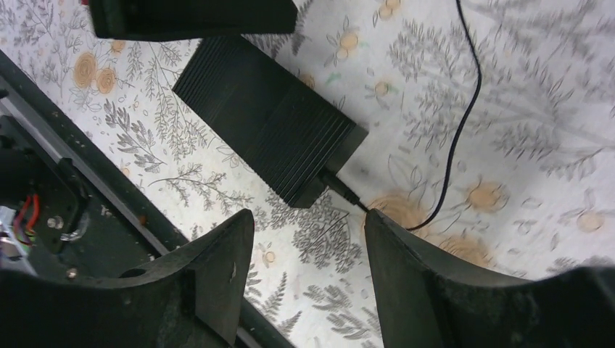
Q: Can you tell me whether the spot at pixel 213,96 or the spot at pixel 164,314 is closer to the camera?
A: spot at pixel 164,314
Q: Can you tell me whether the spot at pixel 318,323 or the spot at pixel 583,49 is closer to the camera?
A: spot at pixel 583,49
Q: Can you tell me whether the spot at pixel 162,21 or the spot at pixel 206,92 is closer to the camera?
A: spot at pixel 162,21
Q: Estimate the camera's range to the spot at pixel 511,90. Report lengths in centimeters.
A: 17.4
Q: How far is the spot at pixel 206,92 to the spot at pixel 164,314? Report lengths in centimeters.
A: 19.7
